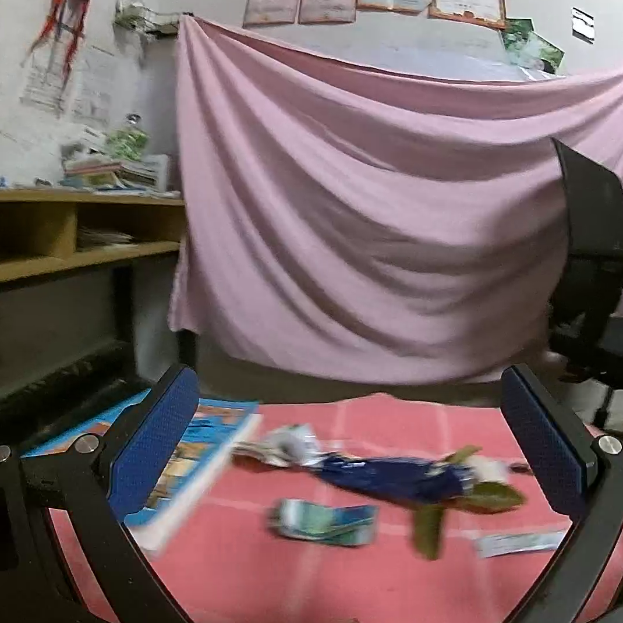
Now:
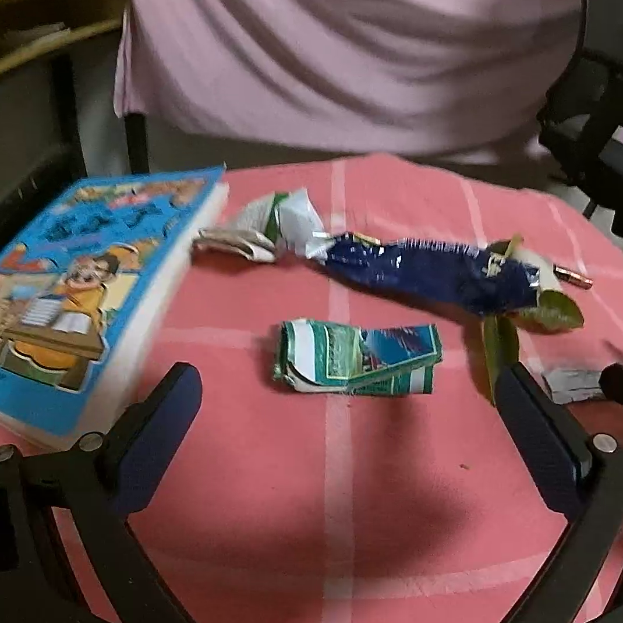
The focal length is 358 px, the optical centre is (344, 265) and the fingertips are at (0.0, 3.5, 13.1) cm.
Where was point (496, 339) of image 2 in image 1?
[433, 518]
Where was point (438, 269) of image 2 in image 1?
[394, 475]
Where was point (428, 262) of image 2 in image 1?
[387, 470]
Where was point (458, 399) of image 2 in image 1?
[396, 552]
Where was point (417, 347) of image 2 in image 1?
[361, 517]
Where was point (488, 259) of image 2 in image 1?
[431, 466]
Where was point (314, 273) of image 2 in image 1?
[310, 476]
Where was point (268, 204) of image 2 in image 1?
[285, 431]
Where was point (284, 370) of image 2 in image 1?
[277, 525]
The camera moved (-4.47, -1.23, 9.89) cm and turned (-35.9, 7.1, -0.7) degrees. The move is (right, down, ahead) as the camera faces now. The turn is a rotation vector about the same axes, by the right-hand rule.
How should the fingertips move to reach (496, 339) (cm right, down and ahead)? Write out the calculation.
Same point in image 1: (433, 518)
Lens distortion: large, but it mostly cancels out here
With the camera's turn undone = (433, 518) rotated by (35.9, -7.1, 0.7) degrees = (373, 259)
Shift in x = 373 − 496 = -123 px
Pixels from centre = 373 − 344 = 29 px
Depth = (focal length × move right − pixels from centre × move ahead) ÷ shift = (358 × (-4.47) − 29 × 9.89) ÷ (-123) = (-1600.26 − 286.81) ÷ (-123) = -1887.07 ÷ (-123) = 15.3 cm
Right of the camera ≈ 7.1 cm
Down from the camera ≈ 3.5 cm
From the fingertips = (right, down, depth) − fingertips = (7.1, 3.5, 15.3) − (0.0, 3.5, 13.1) = (7.1, 0.0, 2.2) cm
Between the fingers? no
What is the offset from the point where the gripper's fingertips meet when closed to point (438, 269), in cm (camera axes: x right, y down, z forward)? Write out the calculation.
Same point in image 1: (394, 475)
Lens distortion: large, but it mostly cancels out here
With the camera's turn undone = (394, 475) rotated by (35.9, -7.1, 0.7) degrees = (343, 230)
Shift in x = 343 − 438 = -95 px
Pixels from centre = 343 − 344 = -1 px
Depth = (focal length × move right − pixels from centre × move ahead) ÷ shift = (358 × (-4.47) − (-1) × 9.89) ÷ (-95) = (-1600.26 − (-9.89)) ÷ (-95) = -1590.37 ÷ (-95) = 16.7 cm
Right of the camera = (x − centre x) × depth ÷ focal length = (438 − 344) × 16.7 ÷ 358 = 4.4 cm
Down from the camera = (y − centre y) × depth ÷ focal length = (269 − 265) × 16.7 ÷ 358 = 0.2 cm
From the fingertips = (right, down, depth) − fingertips = (4.4, 0.2, 16.7) − (0.0, 3.5, 13.1) = (4.4, -3.3, 3.6) cm
Between the fingers? no
